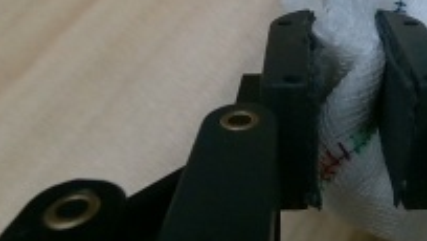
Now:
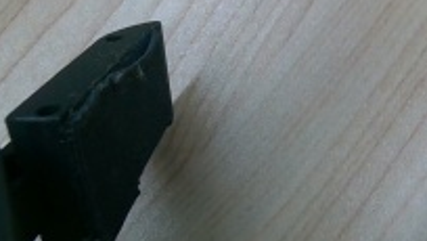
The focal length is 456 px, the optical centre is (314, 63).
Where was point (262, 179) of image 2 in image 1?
out of view
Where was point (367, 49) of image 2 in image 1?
out of view
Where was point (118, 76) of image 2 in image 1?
on the gripper
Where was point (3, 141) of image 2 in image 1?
on the gripper
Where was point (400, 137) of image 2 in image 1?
out of view
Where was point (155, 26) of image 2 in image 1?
on the gripper
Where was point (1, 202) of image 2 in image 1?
on the gripper
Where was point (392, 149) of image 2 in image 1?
out of view
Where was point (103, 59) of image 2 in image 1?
on the gripper
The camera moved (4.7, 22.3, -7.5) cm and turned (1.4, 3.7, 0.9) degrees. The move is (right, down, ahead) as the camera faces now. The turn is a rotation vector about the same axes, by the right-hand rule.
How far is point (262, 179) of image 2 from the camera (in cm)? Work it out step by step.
In image 1: out of view, so can't triangulate
Depth ≈ 9.6 cm
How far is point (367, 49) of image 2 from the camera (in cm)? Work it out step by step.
In image 1: out of view, so can't triangulate
Depth ≈ 10.8 cm
